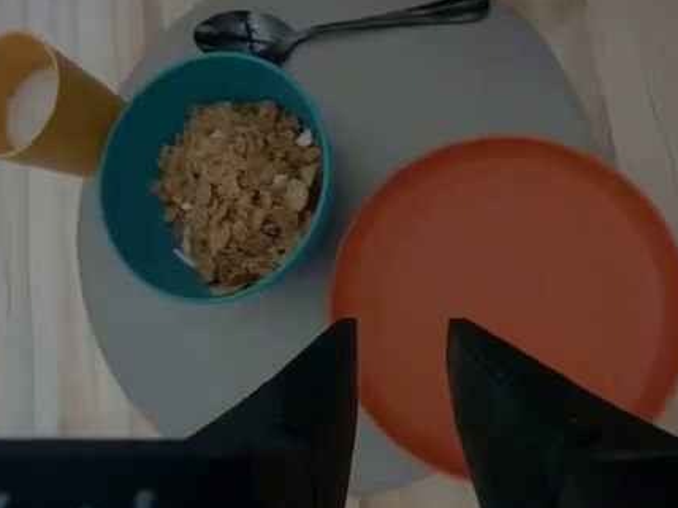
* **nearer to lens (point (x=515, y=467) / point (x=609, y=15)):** point (x=515, y=467)
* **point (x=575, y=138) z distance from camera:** 31.4 cm
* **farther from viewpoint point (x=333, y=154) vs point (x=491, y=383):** point (x=333, y=154)
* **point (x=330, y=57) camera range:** 36.9 cm
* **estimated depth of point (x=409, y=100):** 34.8 cm
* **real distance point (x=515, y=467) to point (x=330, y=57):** 34.5 cm
